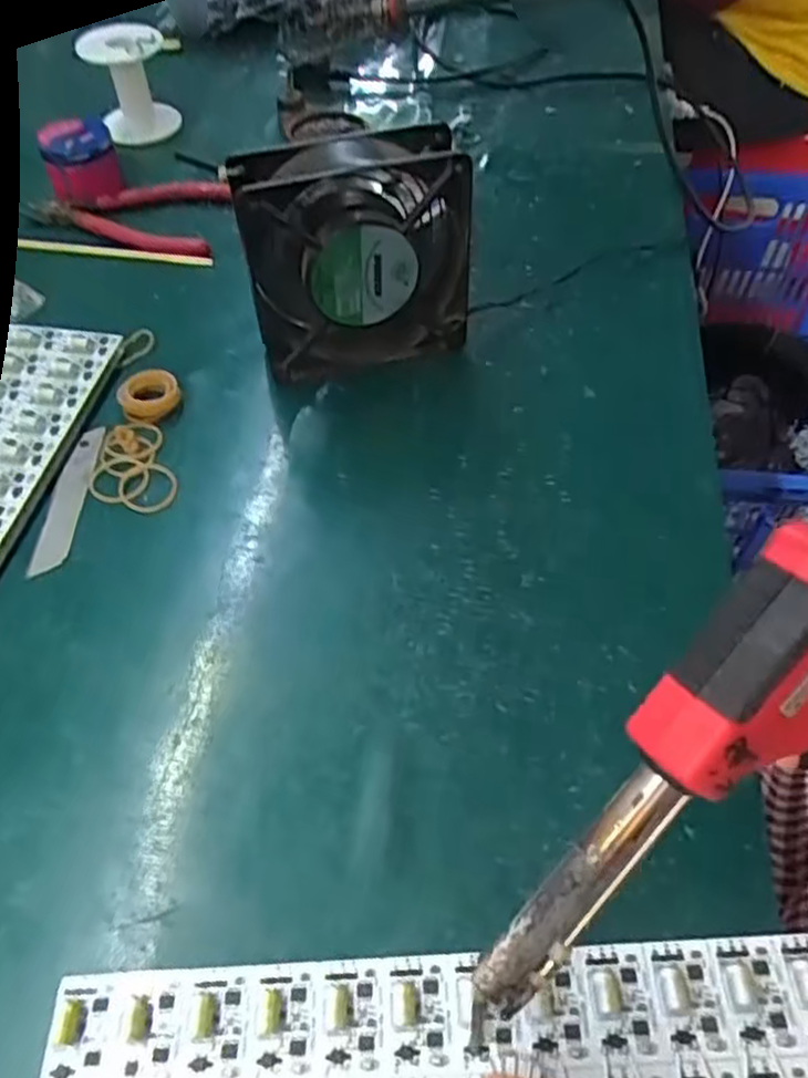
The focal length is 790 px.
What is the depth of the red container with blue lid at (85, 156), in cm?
58.4
